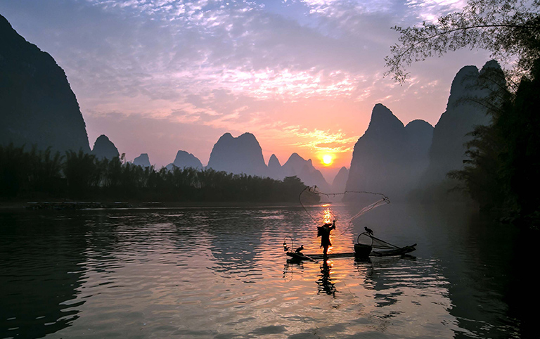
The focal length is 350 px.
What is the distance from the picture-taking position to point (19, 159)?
66.6m

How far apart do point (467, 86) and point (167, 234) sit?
2895 cm

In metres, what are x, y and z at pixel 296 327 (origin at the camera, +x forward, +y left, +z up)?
(8.61, -0.66, -3.93)

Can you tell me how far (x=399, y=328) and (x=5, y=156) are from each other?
78.3 m

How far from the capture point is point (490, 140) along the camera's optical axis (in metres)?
47.2

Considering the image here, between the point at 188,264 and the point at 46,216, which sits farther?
the point at 46,216

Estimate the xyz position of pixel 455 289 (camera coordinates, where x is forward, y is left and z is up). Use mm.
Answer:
(12578, -6772, -4366)

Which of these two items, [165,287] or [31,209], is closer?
[165,287]

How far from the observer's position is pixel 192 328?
852 centimetres

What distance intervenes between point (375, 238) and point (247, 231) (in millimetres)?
15731

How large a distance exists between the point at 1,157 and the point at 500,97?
7887cm

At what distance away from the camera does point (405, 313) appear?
9852 millimetres

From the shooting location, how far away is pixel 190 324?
8.77 metres

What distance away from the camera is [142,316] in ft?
30.7

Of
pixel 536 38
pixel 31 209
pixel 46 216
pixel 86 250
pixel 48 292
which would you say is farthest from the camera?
pixel 31 209

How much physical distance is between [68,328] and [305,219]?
46.4 metres

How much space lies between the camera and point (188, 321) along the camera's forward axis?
902cm

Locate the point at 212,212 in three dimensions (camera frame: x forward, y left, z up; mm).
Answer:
(65938, 10939, -8255)

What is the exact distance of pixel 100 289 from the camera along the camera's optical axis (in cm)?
1226

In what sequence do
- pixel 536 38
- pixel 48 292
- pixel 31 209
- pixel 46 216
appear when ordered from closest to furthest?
pixel 48 292, pixel 536 38, pixel 46 216, pixel 31 209

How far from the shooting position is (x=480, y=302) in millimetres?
10969

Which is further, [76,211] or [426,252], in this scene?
[76,211]

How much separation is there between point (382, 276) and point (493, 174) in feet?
137
